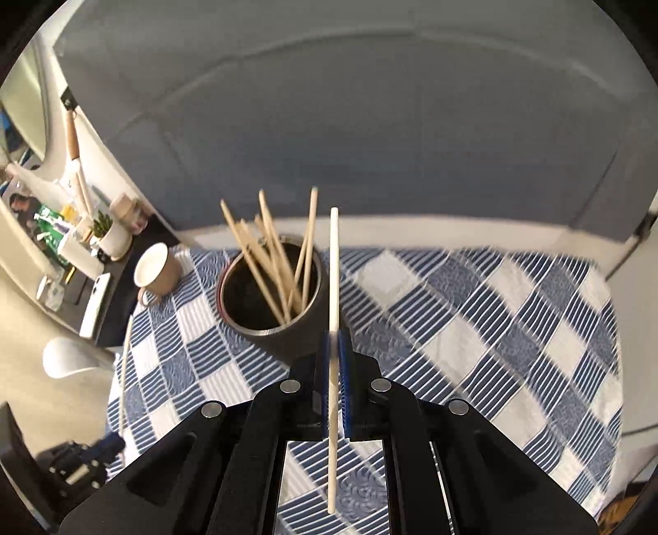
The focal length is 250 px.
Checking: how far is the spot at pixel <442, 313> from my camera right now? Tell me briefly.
Around 330 mm.
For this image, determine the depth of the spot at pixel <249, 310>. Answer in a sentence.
The camera is 256 mm from the spot at pixel <249, 310>.
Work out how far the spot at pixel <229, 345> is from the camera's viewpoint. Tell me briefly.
Roughly 367 mm.
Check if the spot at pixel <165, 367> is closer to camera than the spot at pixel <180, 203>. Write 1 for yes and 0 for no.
1
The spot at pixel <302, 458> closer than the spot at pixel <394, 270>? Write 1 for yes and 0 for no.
1
